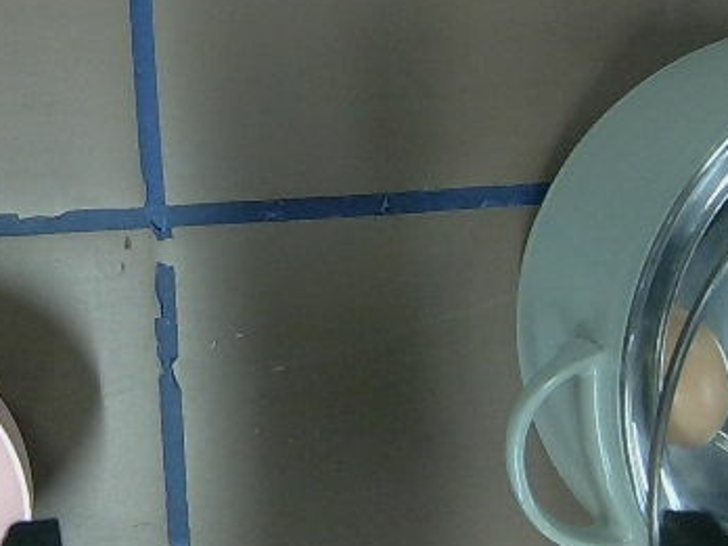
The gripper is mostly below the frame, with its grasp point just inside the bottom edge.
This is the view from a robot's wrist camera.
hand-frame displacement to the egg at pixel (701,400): Right by 15.8cm, down by 5.0cm, forward by 22.5cm.
